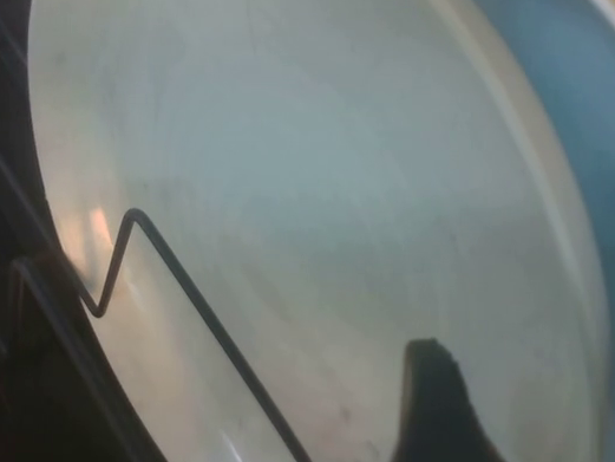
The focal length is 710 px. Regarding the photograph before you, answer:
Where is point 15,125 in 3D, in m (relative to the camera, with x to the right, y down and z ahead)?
(-0.109, -0.039, 0.267)

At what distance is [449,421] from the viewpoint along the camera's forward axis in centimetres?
8.6

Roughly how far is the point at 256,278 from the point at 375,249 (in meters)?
0.047

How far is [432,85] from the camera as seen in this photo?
12.2 cm

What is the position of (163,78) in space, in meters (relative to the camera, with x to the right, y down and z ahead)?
(-0.037, -0.039, 0.184)

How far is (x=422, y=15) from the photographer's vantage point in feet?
0.387

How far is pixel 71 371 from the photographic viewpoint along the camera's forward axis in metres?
0.229

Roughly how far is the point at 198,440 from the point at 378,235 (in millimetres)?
103

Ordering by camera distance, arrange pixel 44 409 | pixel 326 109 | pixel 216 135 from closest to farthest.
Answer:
pixel 326 109
pixel 216 135
pixel 44 409

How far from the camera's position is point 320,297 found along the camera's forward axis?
6.80 inches

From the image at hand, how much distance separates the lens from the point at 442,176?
0.423 ft

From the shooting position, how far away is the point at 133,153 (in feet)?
0.683

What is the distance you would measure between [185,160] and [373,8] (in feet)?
0.271

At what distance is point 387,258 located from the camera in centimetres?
14.9

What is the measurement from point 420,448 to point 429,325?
0.067 metres

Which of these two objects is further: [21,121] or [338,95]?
[21,121]

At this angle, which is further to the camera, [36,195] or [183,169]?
[36,195]

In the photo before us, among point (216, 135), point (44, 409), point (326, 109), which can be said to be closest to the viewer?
point (326, 109)

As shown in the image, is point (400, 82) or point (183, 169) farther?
point (183, 169)

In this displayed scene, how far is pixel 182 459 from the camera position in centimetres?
21.5

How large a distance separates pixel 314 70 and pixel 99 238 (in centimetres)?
11.6

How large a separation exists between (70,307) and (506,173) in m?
0.168

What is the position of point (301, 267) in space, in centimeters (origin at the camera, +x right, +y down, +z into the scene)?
(-0.1, 0.9, 17.4)
